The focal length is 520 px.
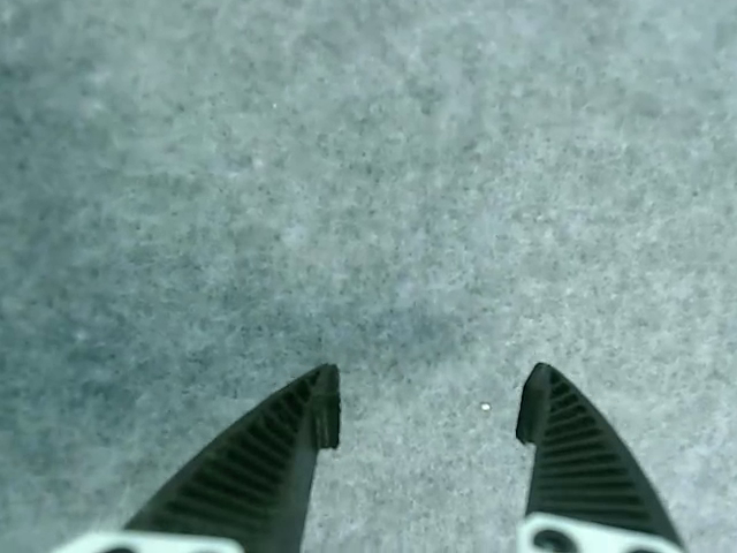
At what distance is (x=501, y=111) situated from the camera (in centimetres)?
14.5

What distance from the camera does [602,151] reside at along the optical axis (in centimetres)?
14.8

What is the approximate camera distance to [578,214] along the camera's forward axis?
14.7cm

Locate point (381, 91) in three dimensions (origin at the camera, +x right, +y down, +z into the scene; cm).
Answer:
(0.0, -5.1, 14.3)

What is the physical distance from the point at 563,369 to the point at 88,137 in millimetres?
144

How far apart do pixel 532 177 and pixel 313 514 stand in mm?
112

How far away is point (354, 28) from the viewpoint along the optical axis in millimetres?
143

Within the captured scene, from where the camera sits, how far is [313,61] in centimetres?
14.2

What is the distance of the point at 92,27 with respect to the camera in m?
0.137

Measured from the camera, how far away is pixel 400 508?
0.146 metres

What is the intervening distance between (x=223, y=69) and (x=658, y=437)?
6.29 inches

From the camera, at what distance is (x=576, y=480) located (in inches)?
3.43

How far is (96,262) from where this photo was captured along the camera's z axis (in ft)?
0.452

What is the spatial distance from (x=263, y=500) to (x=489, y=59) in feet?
0.409

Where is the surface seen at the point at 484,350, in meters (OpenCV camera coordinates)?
(0.029, 0.021, 0.146)

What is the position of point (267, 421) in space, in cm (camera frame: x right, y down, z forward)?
(-2.2, 2.8, 10.2)

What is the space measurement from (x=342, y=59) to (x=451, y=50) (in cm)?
3.0

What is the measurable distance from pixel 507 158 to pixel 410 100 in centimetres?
3.1
